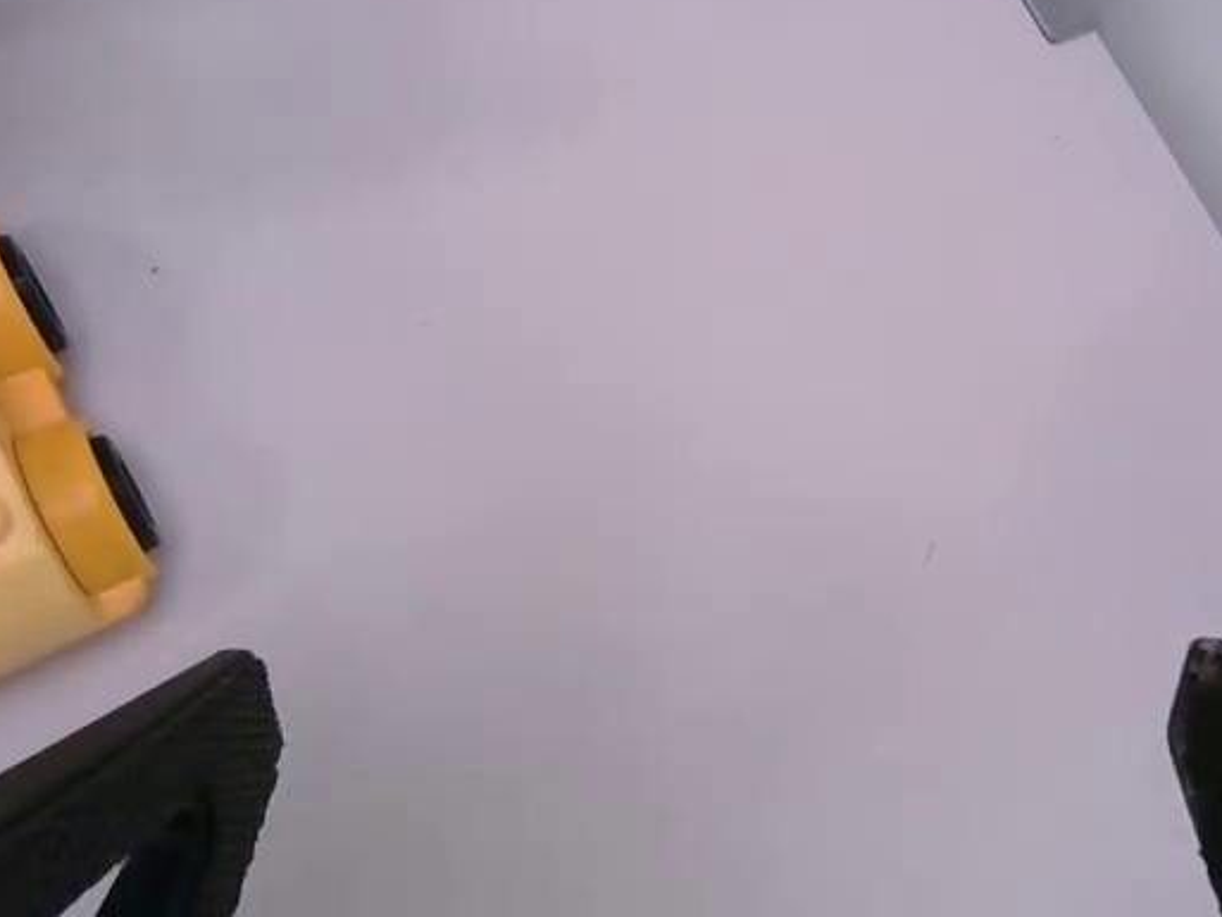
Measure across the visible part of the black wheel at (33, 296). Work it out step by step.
Real span: about 2.6 cm
Edges: (0, 233), (61, 349)
Apparent span = sqrt((61 - 0)^2 + (349 - 233)^2) = 131 px
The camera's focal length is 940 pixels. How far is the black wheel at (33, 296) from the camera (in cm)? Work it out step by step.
Depth = focal length * real span / apparent span = 940 * 2.6 / 131 = 18.7 cm
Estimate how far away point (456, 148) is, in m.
0.263
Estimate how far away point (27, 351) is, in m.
0.189
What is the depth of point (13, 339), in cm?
18.7
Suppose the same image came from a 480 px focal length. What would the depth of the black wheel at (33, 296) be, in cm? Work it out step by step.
Depth = focal length * real span / apparent span = 480 * 2.6 / 131 = 9.5 cm
